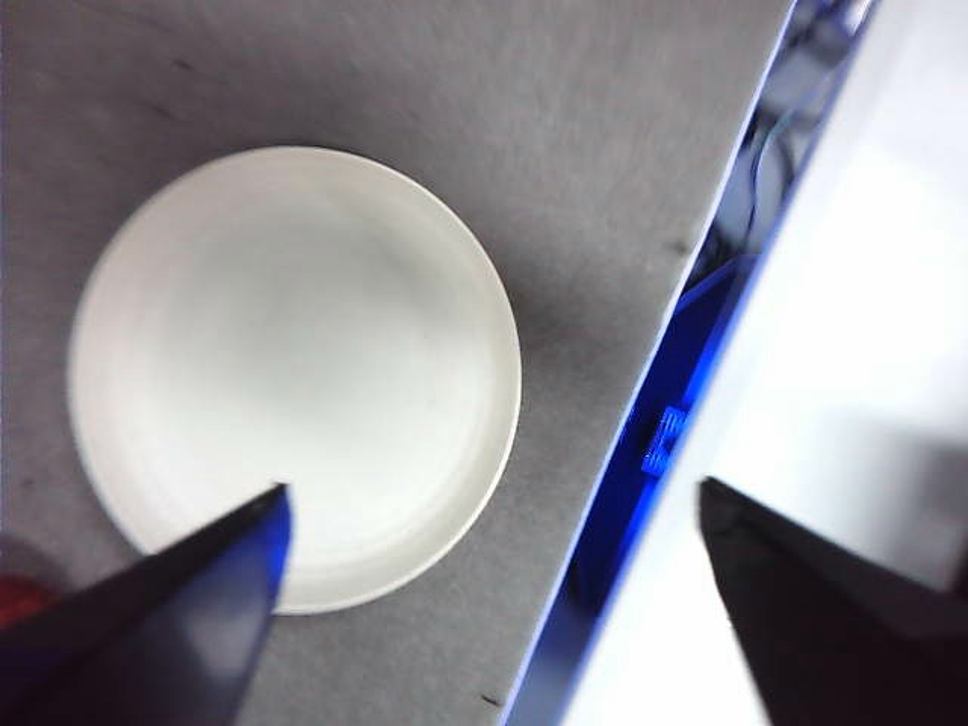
- Sideways adjustment for the plate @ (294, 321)?
- left by 91mm
- Is the gripper going to be short of the plate even after moving 300mm in the direction it points? (Y/N)
- N
